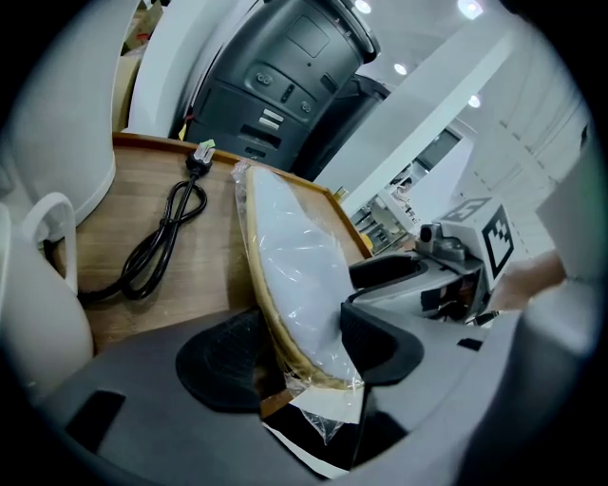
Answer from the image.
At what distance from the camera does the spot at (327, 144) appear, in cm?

88.1 centimetres

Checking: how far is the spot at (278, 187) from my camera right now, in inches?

5.6 inches

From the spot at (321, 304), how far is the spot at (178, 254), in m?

0.122 metres

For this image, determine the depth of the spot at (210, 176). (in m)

0.162 metres

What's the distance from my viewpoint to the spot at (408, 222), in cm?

63.8 centimetres

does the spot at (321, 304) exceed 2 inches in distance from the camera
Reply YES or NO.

YES

